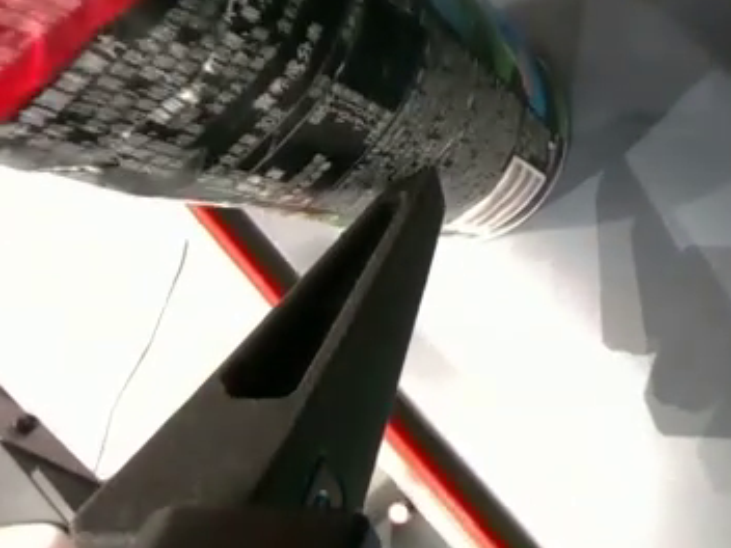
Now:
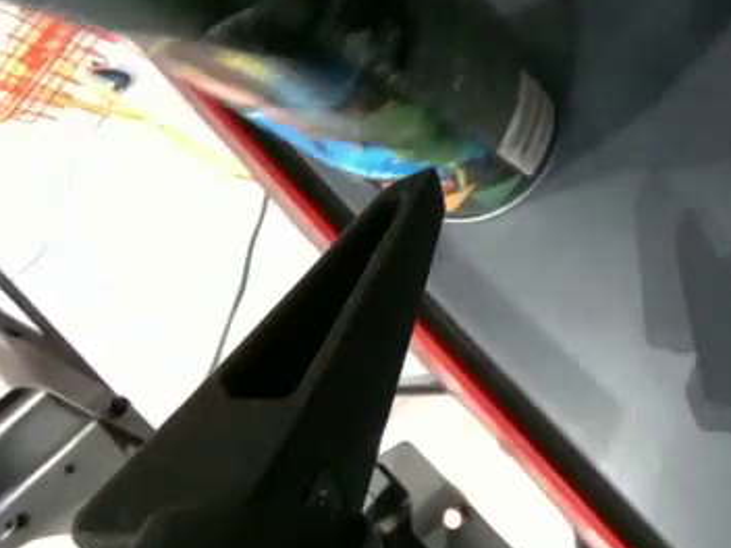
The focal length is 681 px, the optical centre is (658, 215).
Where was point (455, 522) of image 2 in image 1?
[402, 516]
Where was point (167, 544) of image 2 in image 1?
on the gripper
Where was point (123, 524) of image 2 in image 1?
on the gripper
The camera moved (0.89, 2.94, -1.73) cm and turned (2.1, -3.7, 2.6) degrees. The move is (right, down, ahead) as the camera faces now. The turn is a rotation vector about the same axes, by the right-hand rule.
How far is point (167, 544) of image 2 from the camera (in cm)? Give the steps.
Match in image 1: it moves with the camera, so can't triangulate
Depth ≈ 6.0 cm
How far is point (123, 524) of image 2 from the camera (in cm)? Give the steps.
Match in image 1: it moves with the camera, so can't triangulate
Depth ≈ 6.3 cm
